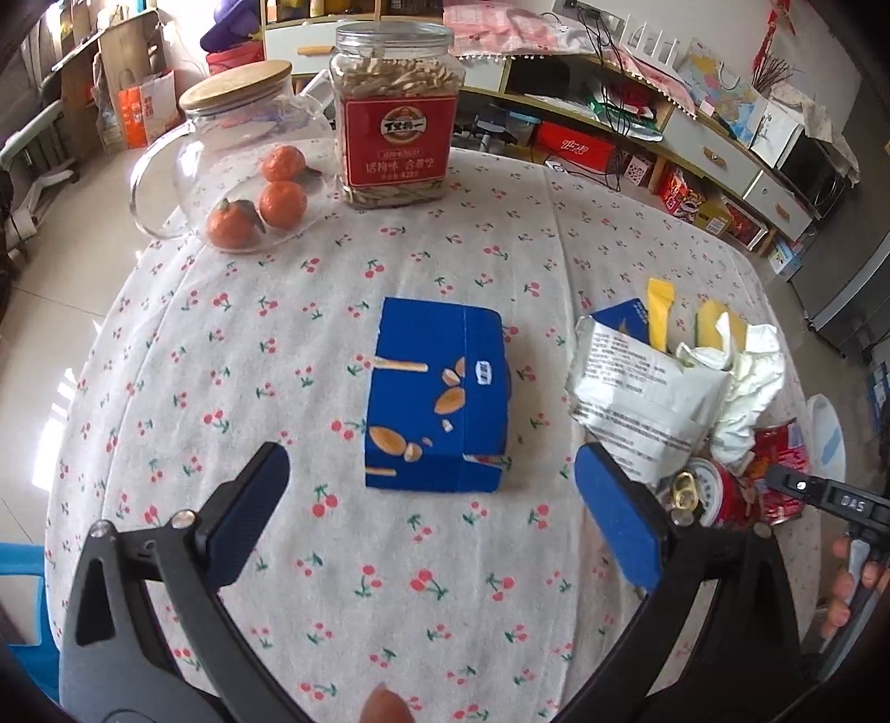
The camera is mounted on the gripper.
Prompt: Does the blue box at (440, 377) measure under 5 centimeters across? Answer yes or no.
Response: no

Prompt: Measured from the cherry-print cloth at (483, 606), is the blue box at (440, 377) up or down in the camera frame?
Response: up

